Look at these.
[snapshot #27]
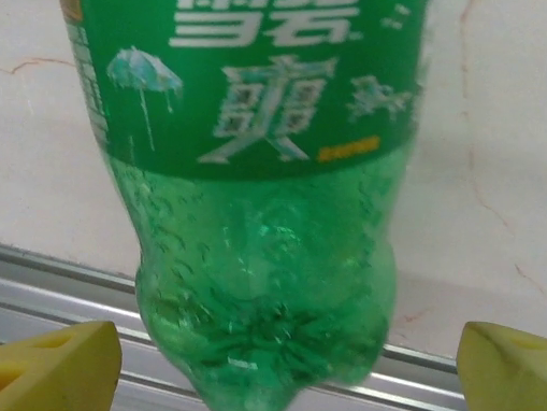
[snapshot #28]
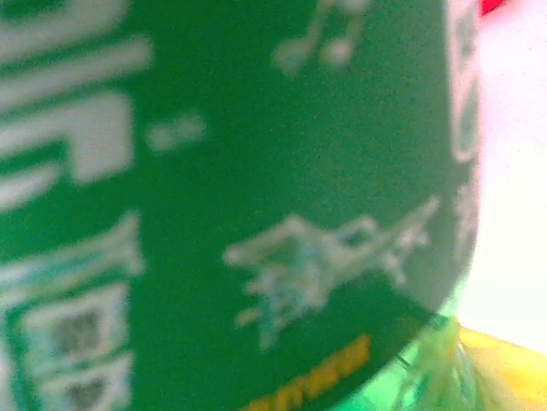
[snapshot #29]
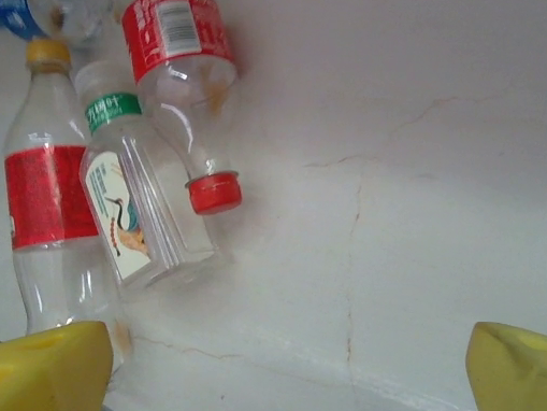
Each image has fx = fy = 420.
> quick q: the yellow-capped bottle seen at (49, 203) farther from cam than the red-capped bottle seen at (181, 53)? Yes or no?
Yes
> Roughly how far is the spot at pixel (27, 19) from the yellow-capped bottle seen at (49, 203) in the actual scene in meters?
About 0.142 metres
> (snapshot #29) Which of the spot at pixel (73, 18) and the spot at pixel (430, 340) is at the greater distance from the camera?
The spot at pixel (73, 18)
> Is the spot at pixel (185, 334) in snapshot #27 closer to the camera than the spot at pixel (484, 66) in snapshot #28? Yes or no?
Yes
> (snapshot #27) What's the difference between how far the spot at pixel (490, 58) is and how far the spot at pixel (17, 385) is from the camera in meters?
About 0.032 metres
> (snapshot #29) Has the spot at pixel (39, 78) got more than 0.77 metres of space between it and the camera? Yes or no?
No
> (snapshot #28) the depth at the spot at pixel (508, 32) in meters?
About 0.247 metres
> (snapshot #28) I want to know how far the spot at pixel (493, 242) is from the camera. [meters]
About 0.227 metres
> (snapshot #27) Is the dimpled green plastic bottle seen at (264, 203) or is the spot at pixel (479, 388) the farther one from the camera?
The spot at pixel (479, 388)
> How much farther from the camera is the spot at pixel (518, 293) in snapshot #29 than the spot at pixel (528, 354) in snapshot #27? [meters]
0.129 metres
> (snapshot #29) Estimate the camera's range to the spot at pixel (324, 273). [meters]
About 0.252 metres
